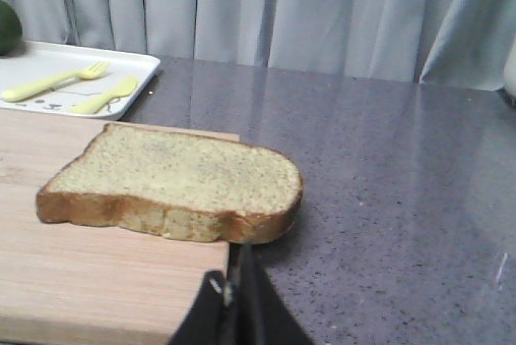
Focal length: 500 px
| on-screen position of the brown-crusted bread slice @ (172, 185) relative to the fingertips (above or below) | above |
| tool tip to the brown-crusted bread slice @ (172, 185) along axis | 167 mm |
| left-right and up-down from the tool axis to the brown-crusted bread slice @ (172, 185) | 35 mm to the left, then 38 mm down |
